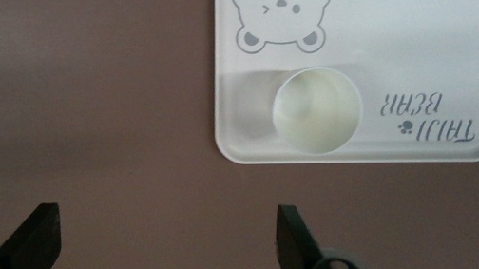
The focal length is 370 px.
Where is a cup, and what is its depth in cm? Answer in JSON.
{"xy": [317, 110], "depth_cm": 39.3}
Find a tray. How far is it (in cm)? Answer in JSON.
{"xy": [416, 15], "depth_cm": 38.3}
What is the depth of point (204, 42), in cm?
39.0
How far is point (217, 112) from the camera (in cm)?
39.0
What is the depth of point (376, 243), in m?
0.414
